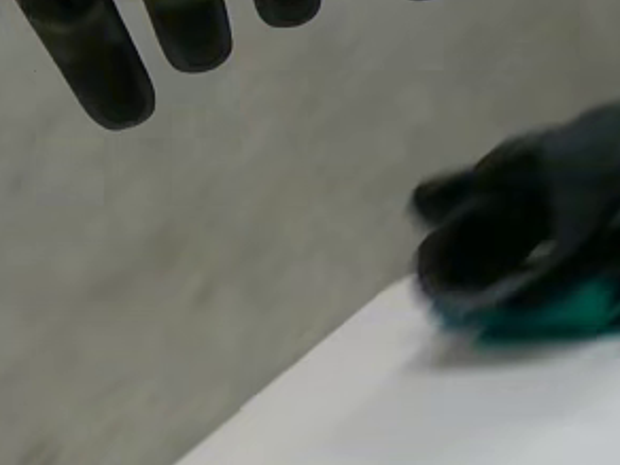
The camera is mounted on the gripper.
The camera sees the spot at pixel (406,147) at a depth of 1015 mm.
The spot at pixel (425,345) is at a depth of 695 mm.
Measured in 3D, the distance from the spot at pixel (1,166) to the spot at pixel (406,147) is 481 mm.
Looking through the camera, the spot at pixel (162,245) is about 768 mm away.
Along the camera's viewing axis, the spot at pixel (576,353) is 537 mm out.
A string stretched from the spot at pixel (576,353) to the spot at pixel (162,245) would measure 389 mm.
